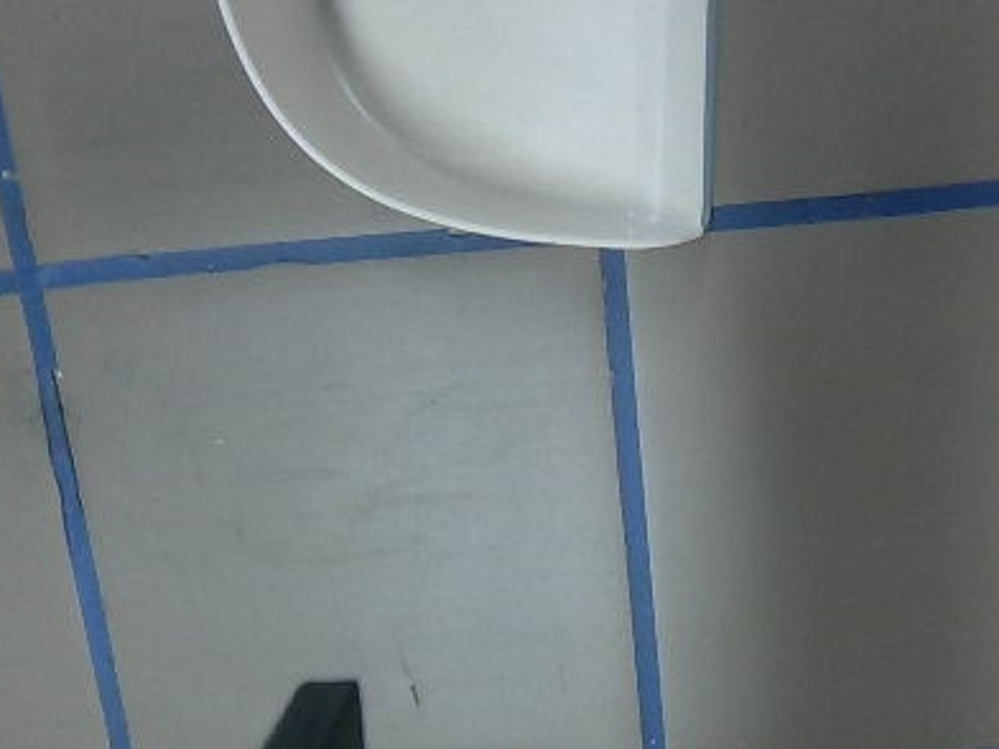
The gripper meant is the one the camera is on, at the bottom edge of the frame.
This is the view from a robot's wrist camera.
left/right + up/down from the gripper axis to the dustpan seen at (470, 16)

That's 80 mm to the left and 135 mm up.

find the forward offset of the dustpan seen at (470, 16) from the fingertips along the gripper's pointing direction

Looks like 318 mm.

